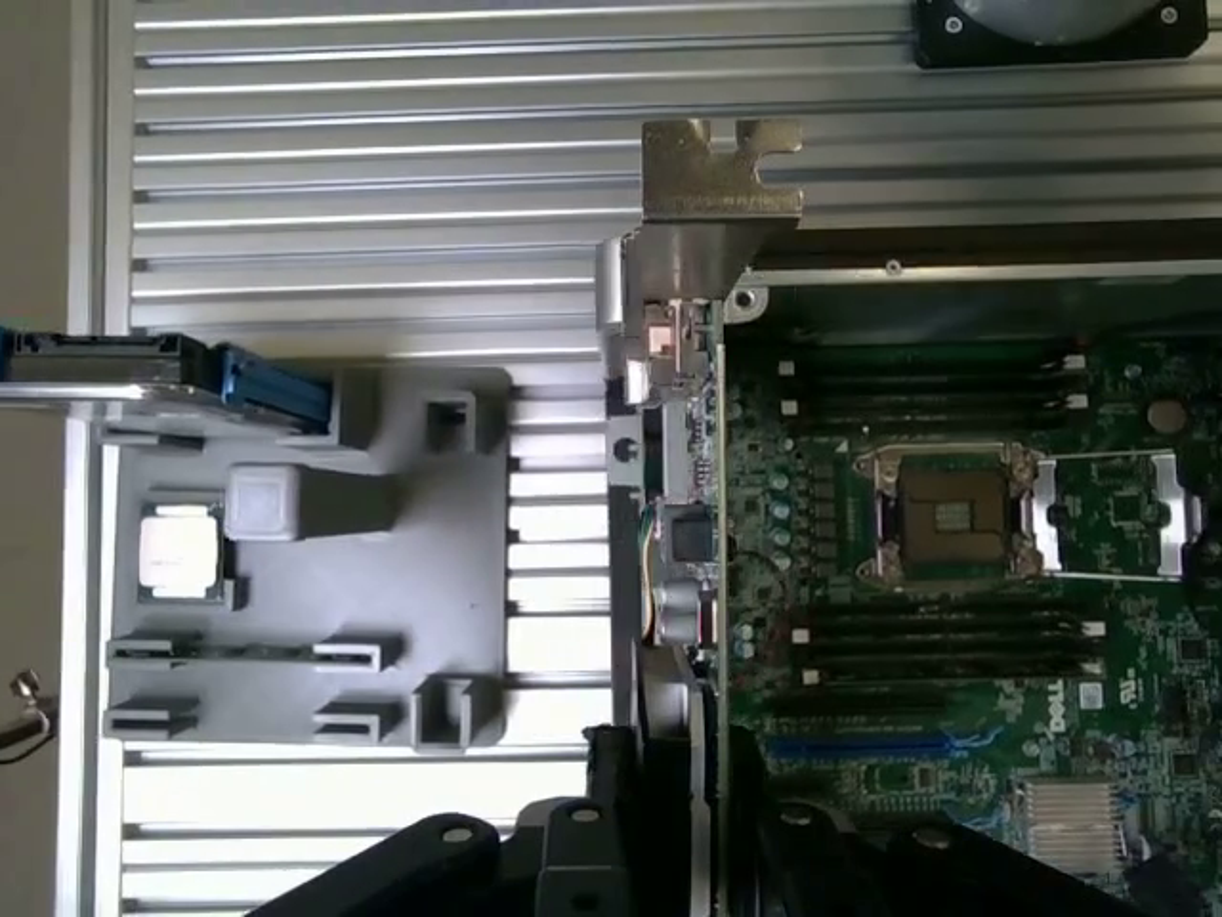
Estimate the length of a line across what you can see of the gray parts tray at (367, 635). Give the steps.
Physical span ≈ 21.8 cm
Edge pixels: (116, 549), (505, 560)
Span in pixels = √((505 - 116)² + (560 - 549)²) = 389 px
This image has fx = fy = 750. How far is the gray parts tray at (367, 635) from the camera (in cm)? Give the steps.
Depth = focal length × physical span / span in pixels = 750 × 21.8 / 389 = 42.0 cm
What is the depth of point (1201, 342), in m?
0.394
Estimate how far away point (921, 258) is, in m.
0.250
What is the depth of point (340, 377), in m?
0.382
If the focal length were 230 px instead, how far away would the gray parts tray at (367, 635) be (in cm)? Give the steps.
Depth = focal length × physical span / span in pixels = 230 × 21.8 / 389 = 12.9 cm
